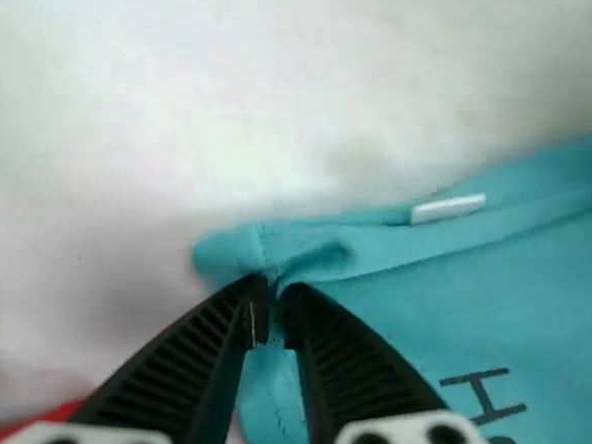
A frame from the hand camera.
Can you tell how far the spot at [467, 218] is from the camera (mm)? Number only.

125

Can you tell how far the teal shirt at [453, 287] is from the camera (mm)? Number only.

134

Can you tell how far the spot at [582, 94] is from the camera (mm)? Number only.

114

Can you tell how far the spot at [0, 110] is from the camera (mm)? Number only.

117

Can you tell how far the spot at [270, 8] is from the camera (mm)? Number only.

108

